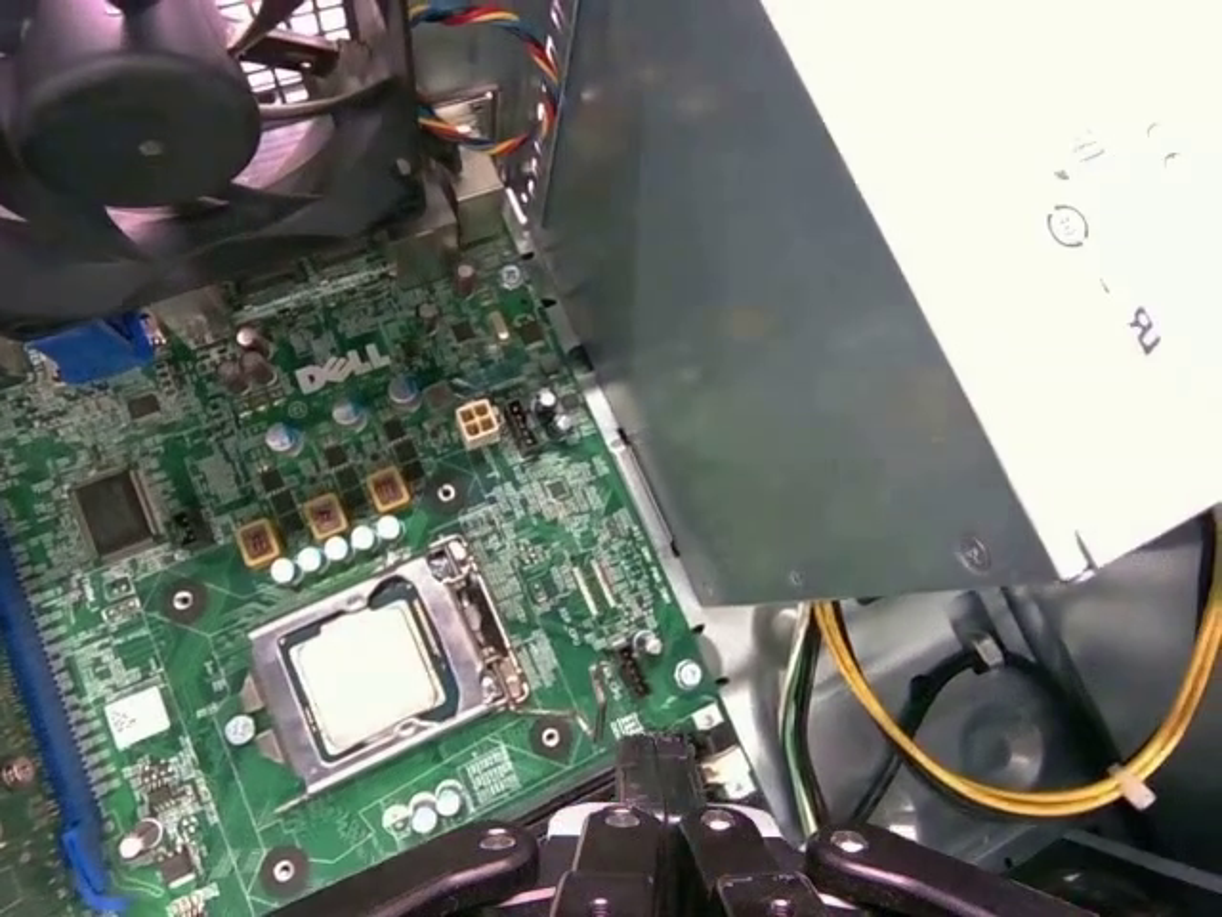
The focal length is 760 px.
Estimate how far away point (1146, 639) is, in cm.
20.5
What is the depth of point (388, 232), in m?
0.201
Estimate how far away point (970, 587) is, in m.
0.108
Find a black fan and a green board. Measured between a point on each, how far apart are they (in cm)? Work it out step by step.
Black fan: pixel (142, 195), depth ≈ 13.6 cm
Green board: pixel (537, 501), depth ≈ 22.5 cm
Difference across the image ≈ 8.7 cm
Depth difference = 22.5 - 13.6 = 8.9 cm
Distance = √(difference across the image² + depth difference²) = √(8.7² + 8.9²) = 12.4 cm
